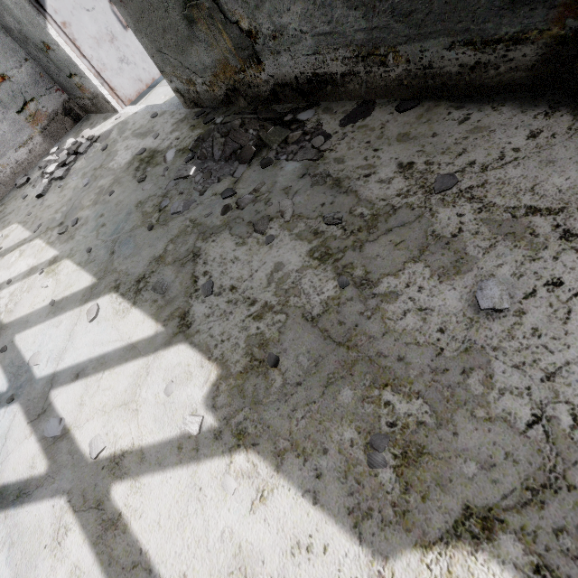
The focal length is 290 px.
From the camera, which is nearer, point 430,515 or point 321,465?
point 430,515

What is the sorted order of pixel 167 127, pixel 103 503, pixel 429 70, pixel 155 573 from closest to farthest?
pixel 155 573 < pixel 103 503 < pixel 429 70 < pixel 167 127

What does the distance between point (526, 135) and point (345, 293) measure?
174cm

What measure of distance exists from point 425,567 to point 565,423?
2.91 ft

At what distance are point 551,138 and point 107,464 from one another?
3.89 meters

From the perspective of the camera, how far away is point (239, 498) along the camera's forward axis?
1657 mm

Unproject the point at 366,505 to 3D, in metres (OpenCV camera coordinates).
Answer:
(0.38, 1.07, 1.42)

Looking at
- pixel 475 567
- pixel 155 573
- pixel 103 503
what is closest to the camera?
pixel 475 567

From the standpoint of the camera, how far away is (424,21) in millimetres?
2229

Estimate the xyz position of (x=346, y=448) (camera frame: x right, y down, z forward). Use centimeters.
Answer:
(31, 87, 157)

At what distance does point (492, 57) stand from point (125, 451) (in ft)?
13.2

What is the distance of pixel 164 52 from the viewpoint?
13.0 ft

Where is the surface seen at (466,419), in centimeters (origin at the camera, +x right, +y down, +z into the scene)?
(88, 65, 144)

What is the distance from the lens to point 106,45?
5504 mm

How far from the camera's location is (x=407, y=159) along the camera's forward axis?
241 cm

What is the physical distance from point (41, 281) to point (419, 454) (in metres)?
4.69

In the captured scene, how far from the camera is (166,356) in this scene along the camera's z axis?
7.80 feet

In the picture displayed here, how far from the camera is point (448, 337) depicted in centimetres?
164

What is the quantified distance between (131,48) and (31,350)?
6077mm

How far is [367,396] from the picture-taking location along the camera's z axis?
166 cm

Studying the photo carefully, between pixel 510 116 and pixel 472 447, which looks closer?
pixel 472 447

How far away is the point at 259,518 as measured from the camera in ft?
5.15

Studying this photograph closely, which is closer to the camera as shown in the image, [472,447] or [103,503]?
[472,447]
